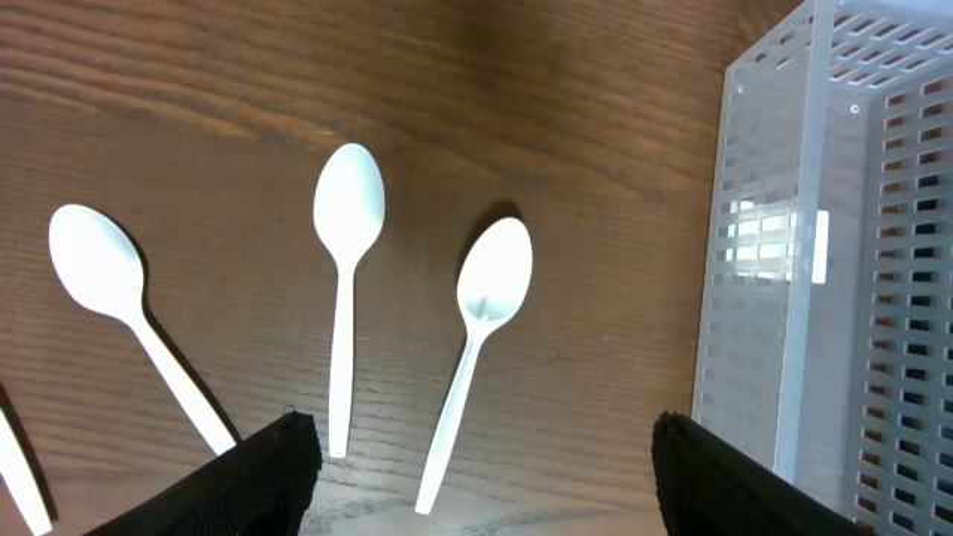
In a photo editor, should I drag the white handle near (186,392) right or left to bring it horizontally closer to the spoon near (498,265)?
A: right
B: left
A
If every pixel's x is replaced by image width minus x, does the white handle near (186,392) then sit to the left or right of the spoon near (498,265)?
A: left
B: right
B
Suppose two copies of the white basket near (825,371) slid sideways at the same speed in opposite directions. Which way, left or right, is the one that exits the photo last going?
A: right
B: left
B
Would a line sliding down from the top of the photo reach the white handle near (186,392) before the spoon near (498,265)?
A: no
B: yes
A
